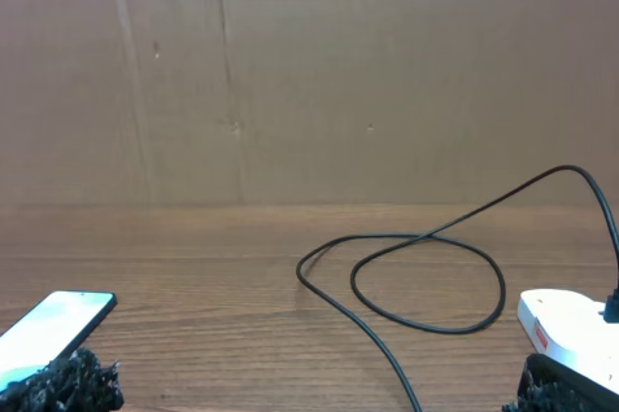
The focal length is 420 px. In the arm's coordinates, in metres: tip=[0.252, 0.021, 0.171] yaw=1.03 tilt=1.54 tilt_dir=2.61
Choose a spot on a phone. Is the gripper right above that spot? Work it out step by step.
Phone: at (51, 331)
Spot straight below the gripper: below the picture
Offset right in the picture: about -0.253 m
Offset up in the picture: about 0.226 m
Picture right, in the arm's axes = (cos(yaw), sin(yaw)) = (cos(1.03), sin(1.03)) = (0.515, 0.857)
Picture up, in the arm's axes = (-sin(yaw), cos(yaw)) = (-0.857, 0.515)
Move = offset right * picture right + offset up * picture up = -0.253 * (0.515, 0.857) + 0.226 * (-0.857, 0.515) = (-0.324, -0.100) m
Goal = tip + move = (0.252, 0.021) + (-0.324, -0.100) = (-0.072, -0.079) m
Distance to move = sqrt((-0.324)^2 + (-0.100)^2) = 0.339 m
Lined up (within 0.02 m)? 0.339 >= 0.02, so no
